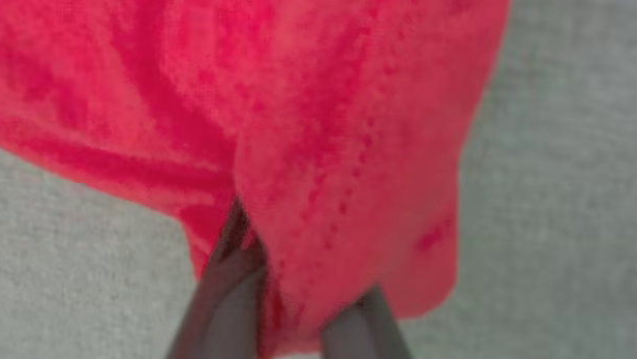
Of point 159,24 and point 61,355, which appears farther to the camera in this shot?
point 61,355

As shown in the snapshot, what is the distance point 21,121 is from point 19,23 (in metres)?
0.025

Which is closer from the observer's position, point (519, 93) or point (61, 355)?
point (519, 93)

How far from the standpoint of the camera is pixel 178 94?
0.115 metres

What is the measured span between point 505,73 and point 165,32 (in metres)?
0.080

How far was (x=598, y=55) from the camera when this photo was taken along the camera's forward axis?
119 mm

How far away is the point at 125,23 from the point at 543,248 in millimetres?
117

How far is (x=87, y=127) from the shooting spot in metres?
0.122

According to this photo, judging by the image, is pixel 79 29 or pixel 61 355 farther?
pixel 61 355

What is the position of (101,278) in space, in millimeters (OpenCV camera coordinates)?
(-63, 29, 144)

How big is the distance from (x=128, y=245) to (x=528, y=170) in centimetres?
10.8

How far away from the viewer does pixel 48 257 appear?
0.467 ft

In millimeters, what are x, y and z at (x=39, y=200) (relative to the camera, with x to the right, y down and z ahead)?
(-78, 6, 136)

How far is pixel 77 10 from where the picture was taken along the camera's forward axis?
112 mm

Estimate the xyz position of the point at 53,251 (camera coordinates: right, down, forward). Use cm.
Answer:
(-7.7, 2.1, 14.2)

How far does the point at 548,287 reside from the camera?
13.7cm

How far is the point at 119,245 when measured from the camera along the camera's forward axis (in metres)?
0.140

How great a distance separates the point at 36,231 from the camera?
13.9 centimetres

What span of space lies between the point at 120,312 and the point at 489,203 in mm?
109

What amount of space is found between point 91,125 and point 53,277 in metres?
0.054

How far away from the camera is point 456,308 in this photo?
139 millimetres
